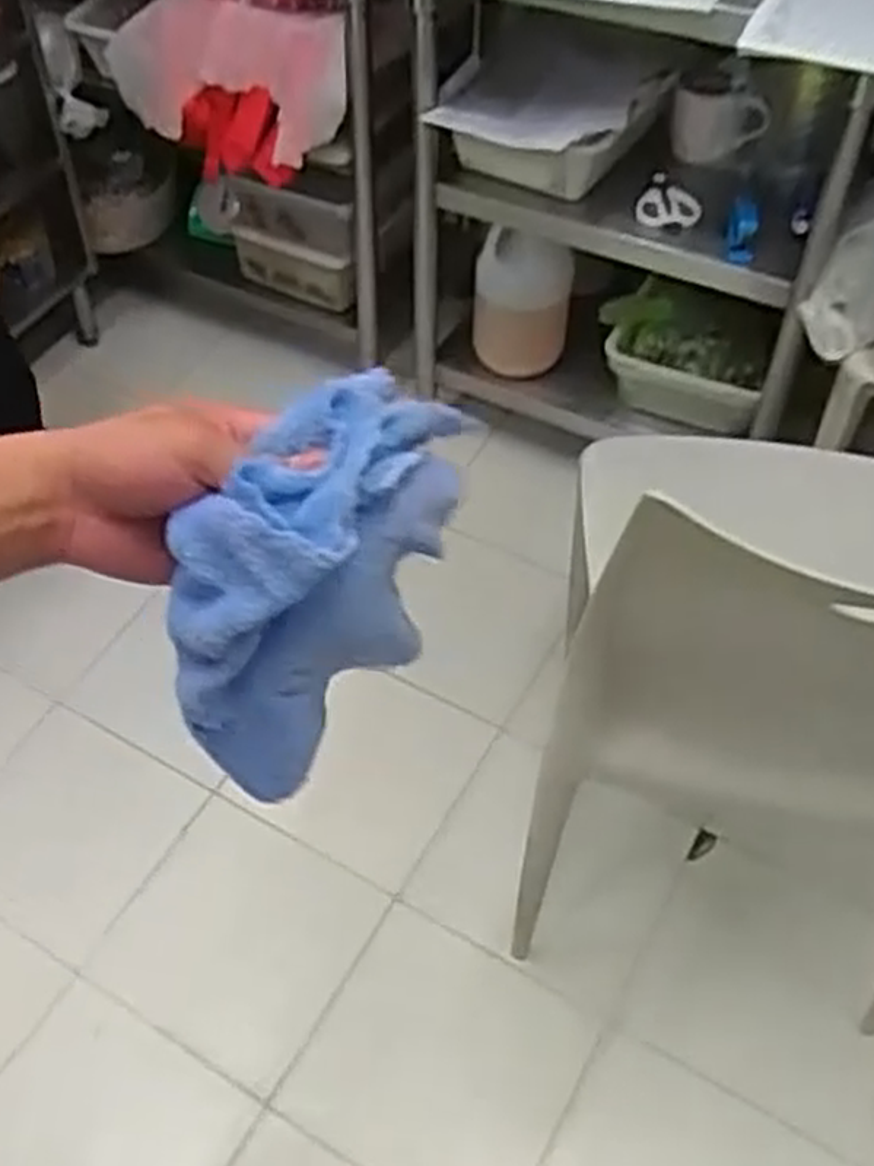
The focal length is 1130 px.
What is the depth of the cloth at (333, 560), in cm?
48.7
